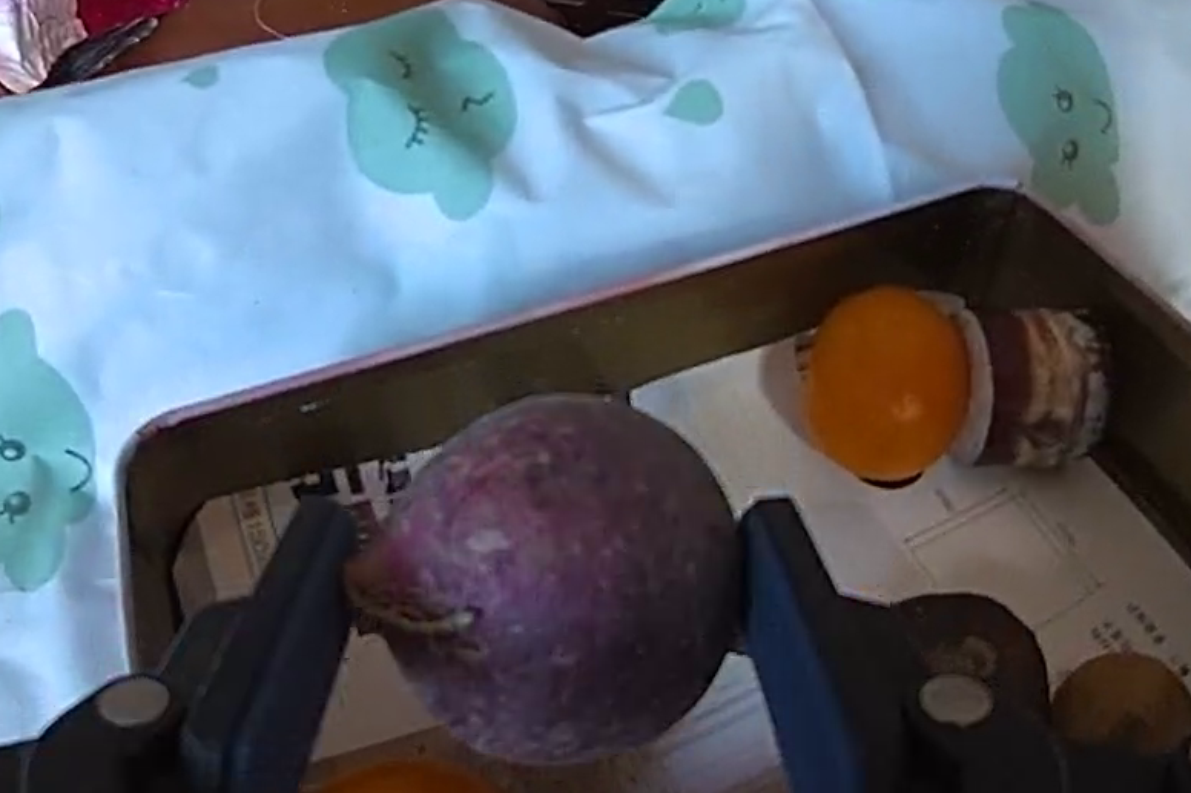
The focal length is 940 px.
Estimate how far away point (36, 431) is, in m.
0.19
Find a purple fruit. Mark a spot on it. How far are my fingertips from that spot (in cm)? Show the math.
Where the fingertips would meet: pixel (540, 528), depth ≈ 13.1 cm
Purple fruit: pixel (550, 580), depth ≈ 9.5 cm
Forward = object depth − fingertip depth = 9.5 − 13.1 = -3.6 cm
Right of the fingertips ≈ 0.1 cm
Down from the fingertips ≈ -0.4 cm
Distance = √(forward² + right² + down²) = √((-3.6)² + 0.1² + (-0.4)²) = 3.6 cm
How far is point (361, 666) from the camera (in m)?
0.16
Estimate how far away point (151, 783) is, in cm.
6.7
